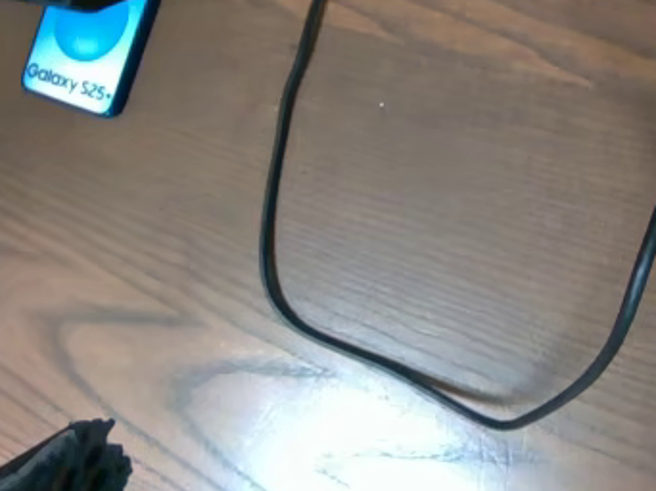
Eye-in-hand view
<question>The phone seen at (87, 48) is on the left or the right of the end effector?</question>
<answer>Left.</answer>
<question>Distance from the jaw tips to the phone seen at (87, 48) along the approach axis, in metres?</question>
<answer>0.300 m.</answer>
